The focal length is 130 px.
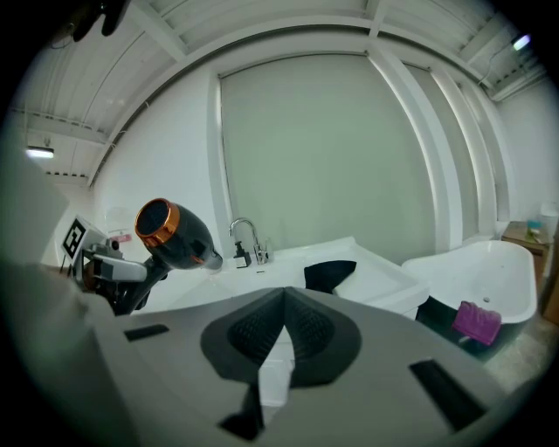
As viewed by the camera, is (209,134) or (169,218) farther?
(209,134)

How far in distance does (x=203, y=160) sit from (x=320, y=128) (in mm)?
826

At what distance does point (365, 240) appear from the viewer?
2.612 ft

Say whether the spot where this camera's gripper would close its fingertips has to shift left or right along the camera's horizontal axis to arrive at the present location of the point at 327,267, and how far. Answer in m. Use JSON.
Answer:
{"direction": "right", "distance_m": 0.180}

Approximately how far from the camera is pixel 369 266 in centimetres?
40.5

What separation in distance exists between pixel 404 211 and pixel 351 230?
0.456 metres

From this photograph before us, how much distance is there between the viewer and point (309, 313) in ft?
0.243

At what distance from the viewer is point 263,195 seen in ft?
2.839

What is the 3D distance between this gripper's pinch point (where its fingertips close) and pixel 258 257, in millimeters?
591

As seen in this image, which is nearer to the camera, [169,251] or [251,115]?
[169,251]

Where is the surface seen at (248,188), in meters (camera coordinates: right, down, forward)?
(-0.229, -0.238, 0.878)

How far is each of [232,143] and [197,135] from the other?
0.264 meters

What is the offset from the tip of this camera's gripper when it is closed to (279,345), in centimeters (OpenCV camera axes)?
(0.3, 22.5, 12.8)

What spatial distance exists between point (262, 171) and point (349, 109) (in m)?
0.826

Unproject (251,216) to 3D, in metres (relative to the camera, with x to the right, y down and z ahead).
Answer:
(-0.209, -0.044, 0.884)

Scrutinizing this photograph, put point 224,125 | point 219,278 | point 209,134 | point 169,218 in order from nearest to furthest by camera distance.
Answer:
point 169,218
point 219,278
point 209,134
point 224,125

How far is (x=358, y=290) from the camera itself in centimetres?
31.7

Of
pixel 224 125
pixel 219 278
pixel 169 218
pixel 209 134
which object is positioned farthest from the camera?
pixel 224 125

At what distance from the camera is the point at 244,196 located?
0.885m

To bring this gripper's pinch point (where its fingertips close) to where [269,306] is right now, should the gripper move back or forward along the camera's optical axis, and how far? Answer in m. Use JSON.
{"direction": "back", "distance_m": 0.022}

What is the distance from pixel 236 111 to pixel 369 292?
137.9 cm

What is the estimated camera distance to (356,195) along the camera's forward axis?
31.06 inches

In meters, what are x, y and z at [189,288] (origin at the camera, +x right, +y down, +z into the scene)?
(-0.451, 0.321, 0.525)

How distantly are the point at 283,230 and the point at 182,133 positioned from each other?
109.9 centimetres

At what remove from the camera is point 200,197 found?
2.521 feet

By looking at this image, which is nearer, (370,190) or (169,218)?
(169,218)

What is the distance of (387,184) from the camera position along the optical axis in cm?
75.6
